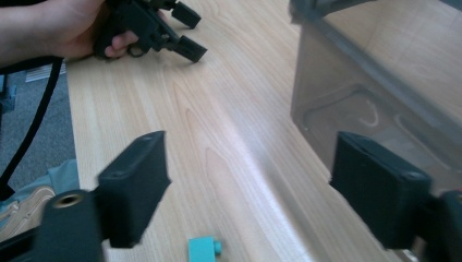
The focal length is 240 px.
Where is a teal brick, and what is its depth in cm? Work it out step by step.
Pixel: (203, 249)
Edge pixels: (187, 248), (221, 248)
Size in the image = 221 − 187 = 34 px
Actual size ≈ 2.6 cm
Depth = focal length × actual size ÷ size in the image = 240 × 2.6 ÷ 34 = 18.4 cm
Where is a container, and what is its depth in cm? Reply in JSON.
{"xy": [381, 82], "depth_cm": 11.8}
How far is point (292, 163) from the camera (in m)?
0.235
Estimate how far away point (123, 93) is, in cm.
29.7
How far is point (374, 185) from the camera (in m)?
0.074
